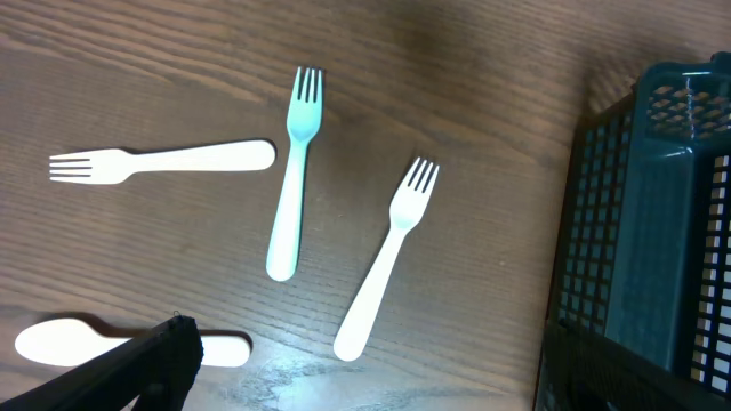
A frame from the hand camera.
1. After going 8.1 cm forward, am I still short of the white handle at (x=356, y=327)? Reply YES or NO.
YES
2. Would you need to slide right to line up with the white spoon? Reply YES or NO.
NO
3. Estimate how much forward motion is left before the fingertips come level with the white fork at (x=99, y=166). In centimeters, please.
19.1 cm
4. How far left/right must the TCP travel to sit in line with the white fork at (x=99, y=166) in centimeters?
Left: 20.3 cm
5. i need the depth for the white spoon
In centimeters, please.
26.6 cm
